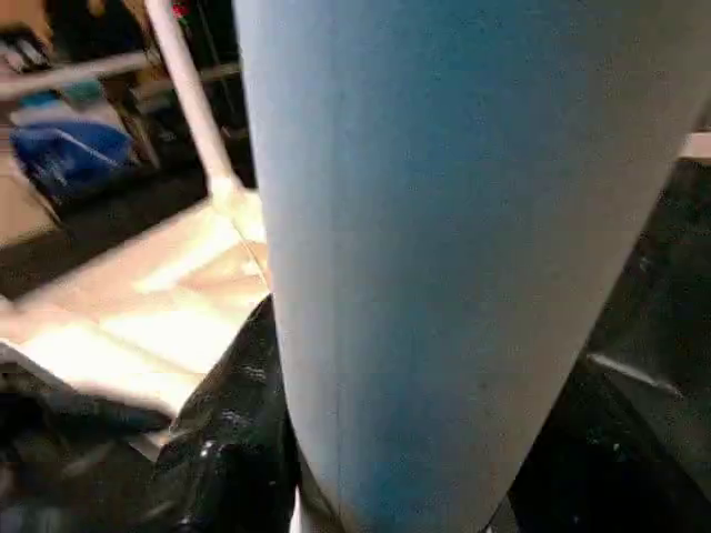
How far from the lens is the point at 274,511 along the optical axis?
0.228 ft

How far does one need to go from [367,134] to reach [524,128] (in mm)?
15

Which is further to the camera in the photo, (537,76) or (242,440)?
(242,440)

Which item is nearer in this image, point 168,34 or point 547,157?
point 547,157

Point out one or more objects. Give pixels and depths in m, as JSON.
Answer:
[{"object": "tilted leg", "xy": [467, 245], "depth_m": 0.047}]

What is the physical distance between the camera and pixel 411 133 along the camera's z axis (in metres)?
0.042

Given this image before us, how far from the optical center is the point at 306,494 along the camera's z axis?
7.9 centimetres

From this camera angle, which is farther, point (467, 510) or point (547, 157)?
point (467, 510)

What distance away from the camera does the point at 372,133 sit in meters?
0.043

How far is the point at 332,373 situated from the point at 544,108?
1.61 inches

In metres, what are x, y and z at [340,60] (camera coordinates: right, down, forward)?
(-0.001, -0.020, 0.041)

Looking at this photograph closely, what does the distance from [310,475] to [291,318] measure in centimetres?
3.2

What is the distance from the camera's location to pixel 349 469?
6.8 cm

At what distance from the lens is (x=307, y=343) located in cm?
6.1

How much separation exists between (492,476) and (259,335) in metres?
0.046

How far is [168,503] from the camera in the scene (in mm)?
55

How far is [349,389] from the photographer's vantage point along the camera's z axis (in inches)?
2.37

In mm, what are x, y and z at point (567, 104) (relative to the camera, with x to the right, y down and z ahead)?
(19, -15, 40)
